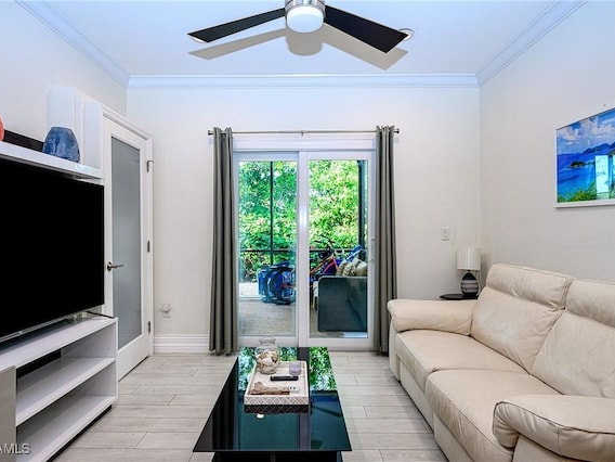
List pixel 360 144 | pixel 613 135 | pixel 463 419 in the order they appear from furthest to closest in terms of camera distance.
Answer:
pixel 360 144 > pixel 613 135 > pixel 463 419

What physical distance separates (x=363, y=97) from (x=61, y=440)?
3612 millimetres

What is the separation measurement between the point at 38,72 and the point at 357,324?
3.42 metres

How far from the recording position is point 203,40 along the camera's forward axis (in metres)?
2.21

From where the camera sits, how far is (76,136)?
2.71m

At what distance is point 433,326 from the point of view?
9.80 feet

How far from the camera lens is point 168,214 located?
389 centimetres

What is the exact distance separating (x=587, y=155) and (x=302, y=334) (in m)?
2.81

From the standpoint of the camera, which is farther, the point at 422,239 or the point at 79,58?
the point at 422,239

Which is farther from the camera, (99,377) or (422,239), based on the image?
(422,239)

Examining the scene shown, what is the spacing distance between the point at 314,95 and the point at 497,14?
172 centimetres

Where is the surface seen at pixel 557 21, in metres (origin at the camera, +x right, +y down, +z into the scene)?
(1.73, -1.46, 2.70)

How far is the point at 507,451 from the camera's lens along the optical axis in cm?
147

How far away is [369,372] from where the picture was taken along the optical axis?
333 centimetres

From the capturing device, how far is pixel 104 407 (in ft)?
8.10

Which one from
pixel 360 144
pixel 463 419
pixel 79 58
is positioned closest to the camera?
pixel 463 419

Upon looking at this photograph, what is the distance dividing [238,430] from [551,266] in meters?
2.42

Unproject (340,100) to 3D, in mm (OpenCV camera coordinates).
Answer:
(331, -1315, 3890)

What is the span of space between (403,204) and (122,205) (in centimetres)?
262

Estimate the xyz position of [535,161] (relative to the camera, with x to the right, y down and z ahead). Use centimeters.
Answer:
(174, -53, 298)

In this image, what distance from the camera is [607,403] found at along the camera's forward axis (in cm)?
137

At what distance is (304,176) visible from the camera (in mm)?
3899

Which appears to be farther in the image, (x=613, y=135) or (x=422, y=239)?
(x=422, y=239)
